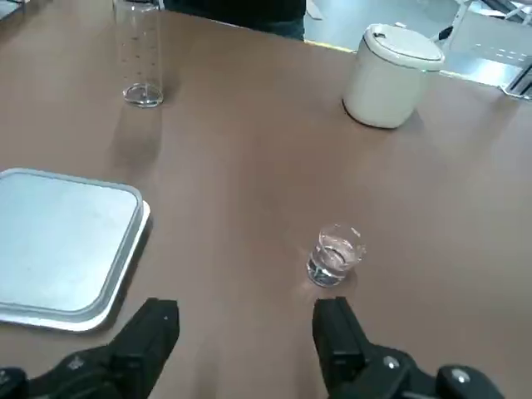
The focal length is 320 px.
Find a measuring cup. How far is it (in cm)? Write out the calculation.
Location: (337, 256)
Opposite edges: (314, 247), (355, 265)
Span in pixels = sqrt((355 - 314)^2 + (265 - 247)^2) = 45 px
Real span: about 4.8 cm
Distance = focal length * real span / span in pixels = 320 * 4.8 / 45 = 34.1 cm
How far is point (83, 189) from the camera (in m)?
0.335
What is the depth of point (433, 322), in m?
0.355
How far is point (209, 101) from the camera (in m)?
0.543
